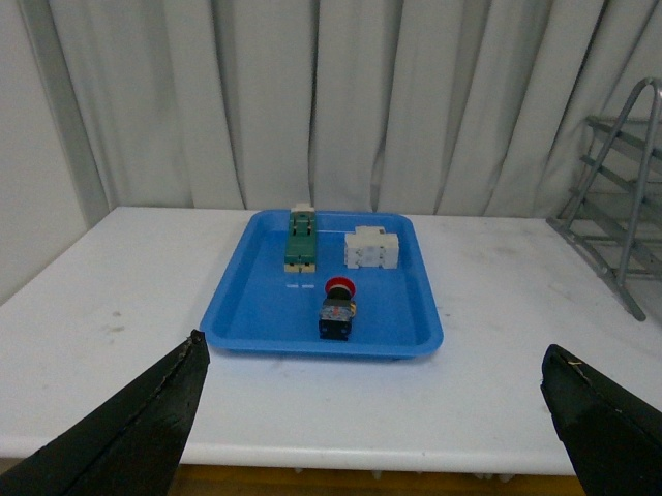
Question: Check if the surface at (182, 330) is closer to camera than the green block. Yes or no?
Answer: Yes

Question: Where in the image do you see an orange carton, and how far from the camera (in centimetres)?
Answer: Orange carton not found

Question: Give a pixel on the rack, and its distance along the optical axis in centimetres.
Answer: (602, 155), 62 cm

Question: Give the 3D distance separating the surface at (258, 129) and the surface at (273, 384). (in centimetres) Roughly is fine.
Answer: 42 cm

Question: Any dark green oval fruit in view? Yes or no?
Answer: No

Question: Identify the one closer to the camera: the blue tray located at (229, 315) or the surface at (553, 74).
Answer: The blue tray located at (229, 315)

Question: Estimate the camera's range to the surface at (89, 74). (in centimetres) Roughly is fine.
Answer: 63 cm

